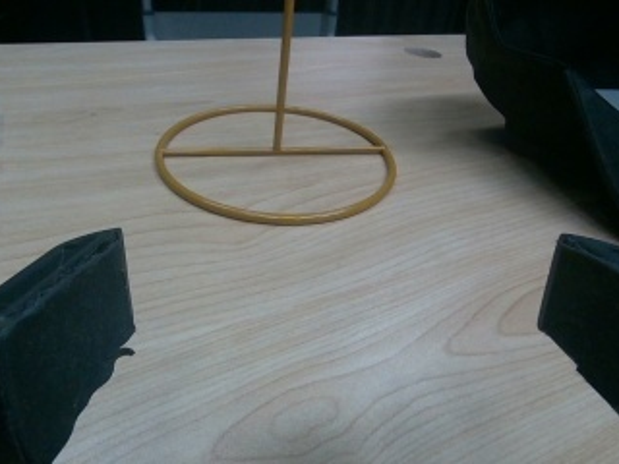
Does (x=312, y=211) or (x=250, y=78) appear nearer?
(x=312, y=211)

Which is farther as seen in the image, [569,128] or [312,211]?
[569,128]

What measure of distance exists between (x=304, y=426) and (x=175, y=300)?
0.08 metres

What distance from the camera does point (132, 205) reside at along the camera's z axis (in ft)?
0.74

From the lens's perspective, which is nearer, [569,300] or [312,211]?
[569,300]

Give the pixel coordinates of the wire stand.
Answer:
(275, 165)

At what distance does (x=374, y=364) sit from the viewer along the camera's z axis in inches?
6.39

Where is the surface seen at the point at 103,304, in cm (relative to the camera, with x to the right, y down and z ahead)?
(-3.8, 1.3, 7.6)

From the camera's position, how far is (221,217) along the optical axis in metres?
0.23

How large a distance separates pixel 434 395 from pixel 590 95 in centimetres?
19.9

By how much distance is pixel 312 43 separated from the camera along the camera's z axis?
54.8 cm

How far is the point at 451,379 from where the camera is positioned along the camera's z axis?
160mm

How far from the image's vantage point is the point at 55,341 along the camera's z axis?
6.3cm

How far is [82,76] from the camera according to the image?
1.239 feet

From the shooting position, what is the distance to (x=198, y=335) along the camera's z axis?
16.4 centimetres

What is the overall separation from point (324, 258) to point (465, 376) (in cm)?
8.2

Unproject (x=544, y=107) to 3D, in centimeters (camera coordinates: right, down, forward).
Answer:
(15.0, -8.0, 27.3)

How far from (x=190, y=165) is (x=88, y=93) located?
15.4 centimetres
